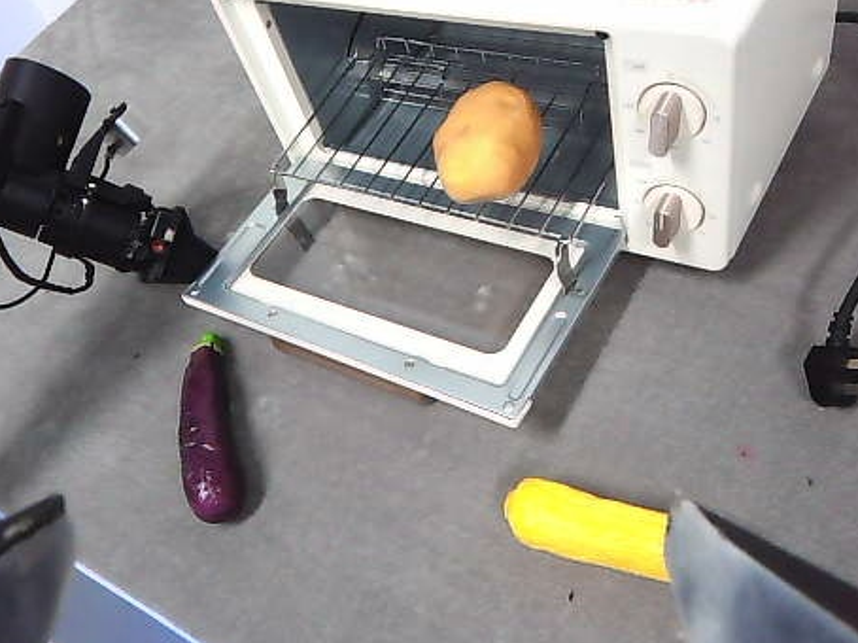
Query: If a scanner read this picture from top to bottom, which of the eggplant or the potato would get scanned last?
A) the potato
B) the eggplant
Result: B
Query: If I stand where the camera is, which way do I move my hand to go from the eggplant to the potato, right or left?
A) left
B) right
Result: B
Query: A point further along the ray from the eggplant past the potato lies on which side of the potato, left or right?
A) left
B) right
Result: B
Query: Cropping in from just one edge, from which edge, top or bottom, would the potato survive longer than the eggplant?
A) top
B) bottom
Result: B
